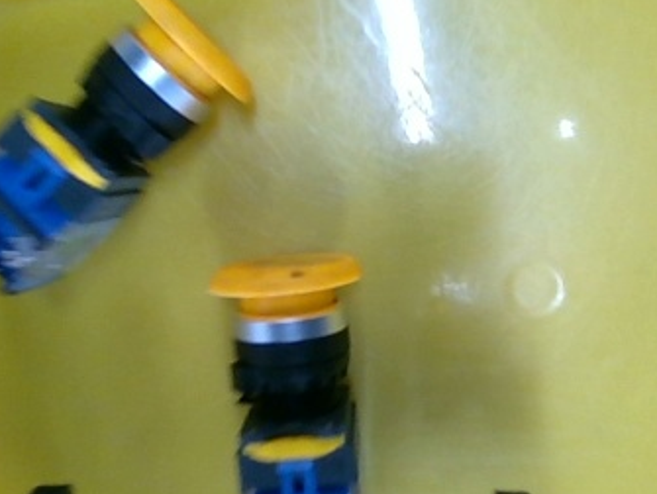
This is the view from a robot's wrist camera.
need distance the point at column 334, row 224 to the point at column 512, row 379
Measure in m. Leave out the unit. 0.066
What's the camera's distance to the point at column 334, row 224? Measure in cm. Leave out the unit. 20.9
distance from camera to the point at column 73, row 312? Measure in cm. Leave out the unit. 21.7
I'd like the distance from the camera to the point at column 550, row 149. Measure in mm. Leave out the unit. 204
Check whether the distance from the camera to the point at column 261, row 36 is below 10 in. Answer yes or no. Yes.
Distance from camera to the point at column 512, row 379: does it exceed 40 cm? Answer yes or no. No.
